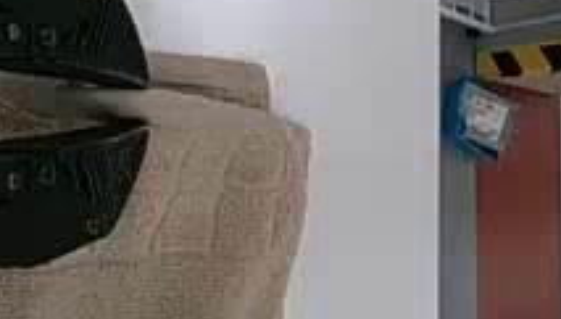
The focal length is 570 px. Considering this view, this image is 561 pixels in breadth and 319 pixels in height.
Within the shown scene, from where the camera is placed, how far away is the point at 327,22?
340 mm

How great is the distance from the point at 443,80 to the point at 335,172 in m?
1.673

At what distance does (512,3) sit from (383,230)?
178.3cm

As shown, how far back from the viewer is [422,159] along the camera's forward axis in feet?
1.317

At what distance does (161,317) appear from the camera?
0.265 meters

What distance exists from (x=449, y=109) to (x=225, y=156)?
172.0 centimetres

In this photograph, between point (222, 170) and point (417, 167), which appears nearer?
point (222, 170)

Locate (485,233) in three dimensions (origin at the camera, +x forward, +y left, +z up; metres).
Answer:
(2.145, -0.786, -0.282)

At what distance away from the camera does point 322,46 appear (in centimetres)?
33.8

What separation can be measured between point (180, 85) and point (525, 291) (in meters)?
2.452

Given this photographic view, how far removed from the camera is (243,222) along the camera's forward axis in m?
0.285

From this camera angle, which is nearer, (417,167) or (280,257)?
(280,257)

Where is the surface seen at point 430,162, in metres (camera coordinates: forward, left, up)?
(0.407, -0.109, -0.002)

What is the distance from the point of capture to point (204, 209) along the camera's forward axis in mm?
274

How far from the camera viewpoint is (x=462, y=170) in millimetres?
2009

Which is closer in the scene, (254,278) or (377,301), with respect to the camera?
(254,278)

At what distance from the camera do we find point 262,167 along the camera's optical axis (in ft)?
0.956

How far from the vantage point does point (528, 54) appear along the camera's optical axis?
188.3cm

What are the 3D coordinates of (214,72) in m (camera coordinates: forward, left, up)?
(0.285, 0.032, 0.043)

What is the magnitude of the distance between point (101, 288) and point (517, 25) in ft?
6.305

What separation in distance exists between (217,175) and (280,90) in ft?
0.221
